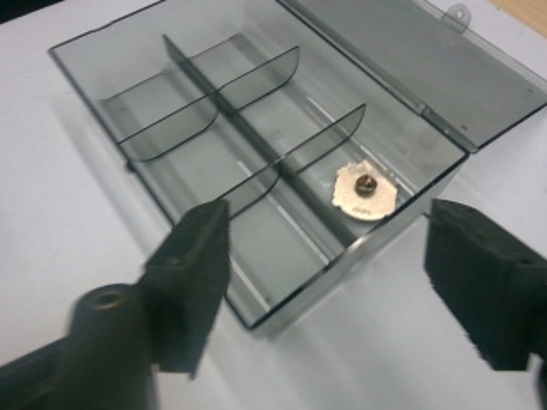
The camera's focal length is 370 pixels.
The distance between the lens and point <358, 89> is 23.0 cm.
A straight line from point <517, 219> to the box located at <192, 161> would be 18.2 cm long.
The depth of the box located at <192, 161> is 21.5 cm.
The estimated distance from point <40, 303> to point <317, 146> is 15.6 cm.
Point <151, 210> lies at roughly 20.2 cm from the camera.
